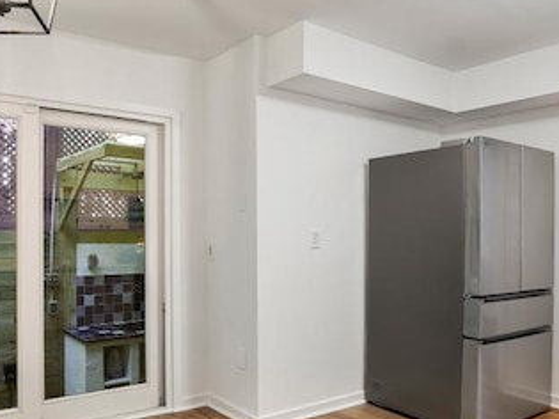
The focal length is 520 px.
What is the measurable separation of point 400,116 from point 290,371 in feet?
7.32

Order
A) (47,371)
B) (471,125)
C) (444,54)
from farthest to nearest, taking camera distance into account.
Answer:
(471,125), (444,54), (47,371)

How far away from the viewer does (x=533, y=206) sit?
366 centimetres

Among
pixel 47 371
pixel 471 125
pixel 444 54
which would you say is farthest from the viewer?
pixel 471 125

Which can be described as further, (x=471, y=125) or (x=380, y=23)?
(x=471, y=125)

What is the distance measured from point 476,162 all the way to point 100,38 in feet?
8.29

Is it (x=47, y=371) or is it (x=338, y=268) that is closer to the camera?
(x=47, y=371)

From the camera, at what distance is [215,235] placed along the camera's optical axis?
3.74 metres

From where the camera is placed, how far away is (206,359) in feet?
12.4

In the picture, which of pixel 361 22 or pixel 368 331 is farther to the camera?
pixel 368 331

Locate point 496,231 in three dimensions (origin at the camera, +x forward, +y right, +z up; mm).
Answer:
(3323, 1364, -152)

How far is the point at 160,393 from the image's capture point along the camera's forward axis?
3.62 metres

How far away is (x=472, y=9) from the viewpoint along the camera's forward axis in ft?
10.1

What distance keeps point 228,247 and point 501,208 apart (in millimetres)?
1821

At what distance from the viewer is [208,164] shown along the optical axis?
3.84 m

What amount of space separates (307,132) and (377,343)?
1.63 m

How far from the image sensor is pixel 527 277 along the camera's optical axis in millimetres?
3573

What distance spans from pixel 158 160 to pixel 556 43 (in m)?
2.81

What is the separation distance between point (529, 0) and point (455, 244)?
142 centimetres

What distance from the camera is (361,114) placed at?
404cm

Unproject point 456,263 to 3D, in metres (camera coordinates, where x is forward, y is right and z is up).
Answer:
(3.30, 1.12, -0.35)

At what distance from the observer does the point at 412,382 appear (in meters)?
3.53

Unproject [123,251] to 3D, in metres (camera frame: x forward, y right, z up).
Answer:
(3.59, -1.11, -0.30)
